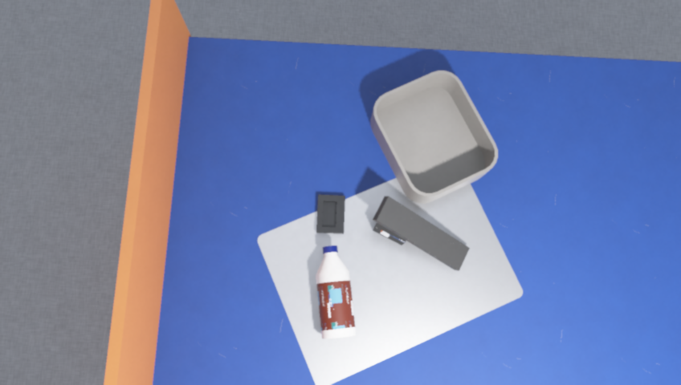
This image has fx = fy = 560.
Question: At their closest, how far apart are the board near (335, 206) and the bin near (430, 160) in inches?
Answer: 4.5 inches

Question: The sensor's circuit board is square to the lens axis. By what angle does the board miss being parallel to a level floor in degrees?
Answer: 12 degrees

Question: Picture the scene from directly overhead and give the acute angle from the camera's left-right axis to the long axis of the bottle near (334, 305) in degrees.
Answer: 84 degrees

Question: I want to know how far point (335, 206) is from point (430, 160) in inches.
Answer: 8.9 inches

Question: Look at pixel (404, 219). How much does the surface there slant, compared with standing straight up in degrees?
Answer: 67 degrees

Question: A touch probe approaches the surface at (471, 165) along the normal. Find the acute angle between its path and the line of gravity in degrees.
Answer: 0 degrees

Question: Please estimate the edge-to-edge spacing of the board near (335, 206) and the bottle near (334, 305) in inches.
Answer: 1.2 inches

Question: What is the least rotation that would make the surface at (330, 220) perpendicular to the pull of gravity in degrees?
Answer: 0 degrees

